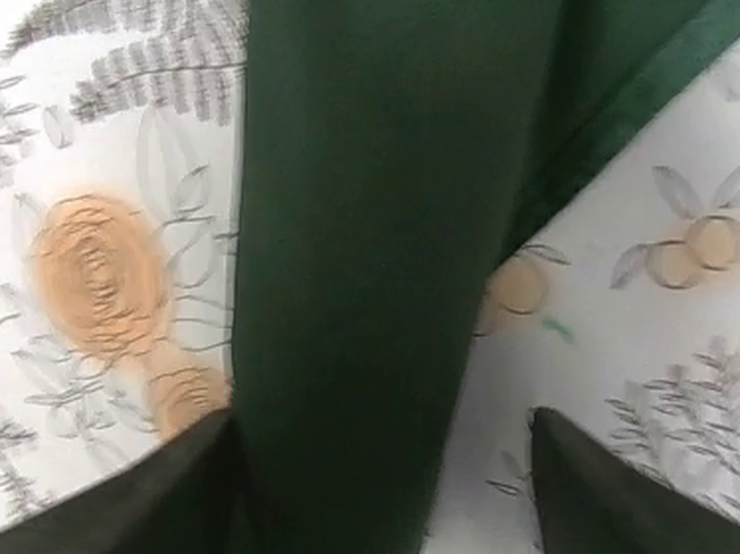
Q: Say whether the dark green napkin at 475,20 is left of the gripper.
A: no
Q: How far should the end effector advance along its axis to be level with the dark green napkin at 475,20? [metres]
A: 0.029 metres
